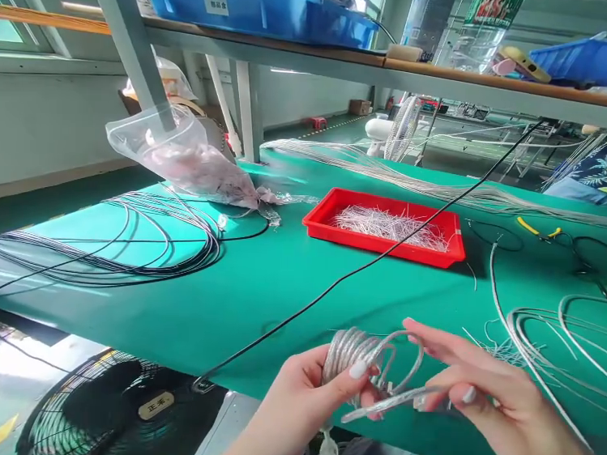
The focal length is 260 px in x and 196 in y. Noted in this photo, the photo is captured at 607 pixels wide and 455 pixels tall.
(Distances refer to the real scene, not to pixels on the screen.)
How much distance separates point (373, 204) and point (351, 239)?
208 mm

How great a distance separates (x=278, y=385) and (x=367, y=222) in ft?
1.616

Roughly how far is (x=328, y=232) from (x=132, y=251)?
371 mm

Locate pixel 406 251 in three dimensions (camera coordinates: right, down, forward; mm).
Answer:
(222, 67, 528)

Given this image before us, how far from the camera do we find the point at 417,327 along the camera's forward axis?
210 mm

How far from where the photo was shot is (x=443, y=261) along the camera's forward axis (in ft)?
1.681

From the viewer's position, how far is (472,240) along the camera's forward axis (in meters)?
0.648

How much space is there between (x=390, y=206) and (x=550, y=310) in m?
0.474

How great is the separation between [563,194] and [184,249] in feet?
4.905

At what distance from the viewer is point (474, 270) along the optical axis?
548mm

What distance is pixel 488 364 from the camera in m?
0.167

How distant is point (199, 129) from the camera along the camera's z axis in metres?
0.650

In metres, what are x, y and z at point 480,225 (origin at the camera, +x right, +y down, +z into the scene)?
(0.542, -0.008, 0.714)

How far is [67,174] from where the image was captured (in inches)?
93.26

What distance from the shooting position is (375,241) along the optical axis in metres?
0.546

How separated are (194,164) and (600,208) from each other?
1.463 meters

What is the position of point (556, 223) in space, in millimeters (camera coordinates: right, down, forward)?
(868, -19, 750)

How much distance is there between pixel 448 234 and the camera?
0.651m
